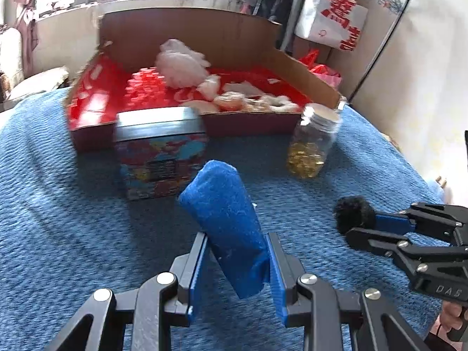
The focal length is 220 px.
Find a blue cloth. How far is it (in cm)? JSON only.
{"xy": [217, 200], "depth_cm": 11.9}
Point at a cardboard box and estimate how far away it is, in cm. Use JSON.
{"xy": [232, 41], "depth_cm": 39.2}
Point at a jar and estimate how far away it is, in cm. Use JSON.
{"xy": [315, 133], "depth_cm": 20.6}
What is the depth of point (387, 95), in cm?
82.2
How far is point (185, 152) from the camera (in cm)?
16.0
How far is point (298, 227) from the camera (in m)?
0.191
